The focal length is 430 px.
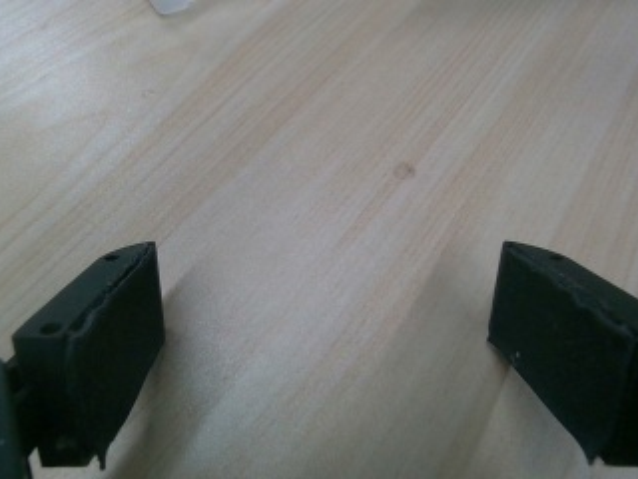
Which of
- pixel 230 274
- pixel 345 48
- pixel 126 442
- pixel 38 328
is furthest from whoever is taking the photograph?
pixel 345 48

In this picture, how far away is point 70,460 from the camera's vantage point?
0.061 meters

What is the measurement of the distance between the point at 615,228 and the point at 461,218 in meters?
0.041

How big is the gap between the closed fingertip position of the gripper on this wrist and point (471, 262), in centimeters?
3.8

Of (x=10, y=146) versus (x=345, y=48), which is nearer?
(x=10, y=146)

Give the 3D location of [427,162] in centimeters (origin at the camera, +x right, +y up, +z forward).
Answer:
(3.2, 2.3, 13.0)

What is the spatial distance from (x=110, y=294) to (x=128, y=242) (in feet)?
0.150

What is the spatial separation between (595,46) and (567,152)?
55mm

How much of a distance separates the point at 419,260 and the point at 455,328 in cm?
1.9

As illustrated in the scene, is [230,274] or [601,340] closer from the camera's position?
[601,340]

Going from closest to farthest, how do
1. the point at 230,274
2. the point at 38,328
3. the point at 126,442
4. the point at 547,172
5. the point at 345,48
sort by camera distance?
the point at 38,328 → the point at 126,442 → the point at 230,274 → the point at 547,172 → the point at 345,48

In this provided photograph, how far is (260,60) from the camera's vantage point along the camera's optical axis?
0.481ft

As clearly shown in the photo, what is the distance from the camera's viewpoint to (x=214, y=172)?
12.2 cm

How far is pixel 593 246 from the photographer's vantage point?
119 millimetres

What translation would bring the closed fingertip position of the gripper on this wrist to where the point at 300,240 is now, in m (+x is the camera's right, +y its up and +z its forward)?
(-0.006, 0.006, 0.001)

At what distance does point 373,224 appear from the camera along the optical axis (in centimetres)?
11.8

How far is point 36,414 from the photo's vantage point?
58 millimetres

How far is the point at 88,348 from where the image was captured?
0.060 metres

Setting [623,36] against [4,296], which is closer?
[4,296]

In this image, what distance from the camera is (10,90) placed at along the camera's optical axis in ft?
0.435

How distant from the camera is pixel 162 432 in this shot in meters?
0.089

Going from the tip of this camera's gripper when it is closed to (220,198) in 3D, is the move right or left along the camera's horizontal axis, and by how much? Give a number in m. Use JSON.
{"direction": "left", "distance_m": 0.029}

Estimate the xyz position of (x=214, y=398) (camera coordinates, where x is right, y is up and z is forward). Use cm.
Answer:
(-2.3, -3.5, 9.3)

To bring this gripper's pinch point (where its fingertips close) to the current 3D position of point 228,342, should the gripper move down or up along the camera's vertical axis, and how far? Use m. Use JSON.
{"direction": "down", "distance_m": 0.017}

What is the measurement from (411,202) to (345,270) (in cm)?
2.9

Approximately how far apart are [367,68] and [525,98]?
0.052 m

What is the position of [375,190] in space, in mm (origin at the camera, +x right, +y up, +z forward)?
(16, 14, 123)
